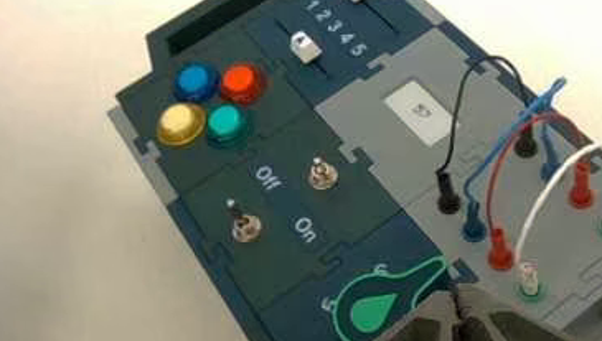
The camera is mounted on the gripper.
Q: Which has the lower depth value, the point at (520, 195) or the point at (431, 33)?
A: point at (520, 195)
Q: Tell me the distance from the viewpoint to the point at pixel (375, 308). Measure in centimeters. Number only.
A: 34.2
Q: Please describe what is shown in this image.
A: The image shows a modular control panel fitted with coloured domed buttons, switches, a slider and plugged-in cables, resting on a pale surface.
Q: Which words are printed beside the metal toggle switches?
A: "Off" and "On".
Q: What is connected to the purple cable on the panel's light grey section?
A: No cable there is purple; they are black, blue, red and white.
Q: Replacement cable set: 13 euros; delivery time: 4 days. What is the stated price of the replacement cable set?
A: 13 euros.
